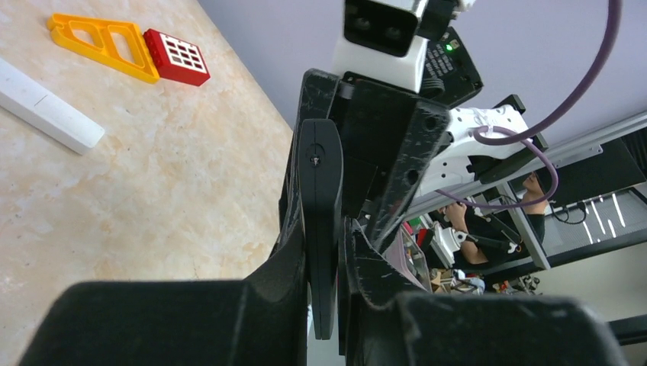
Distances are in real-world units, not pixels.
point x=305, y=198–point x=326, y=75 distance	0.121 metres
excess range of point x=577, y=34 relative to point x=146, y=343	0.644 metres
real distance point x=33, y=47 to point x=577, y=34	0.915 metres
point x=305, y=198 distance to camera	0.098 metres
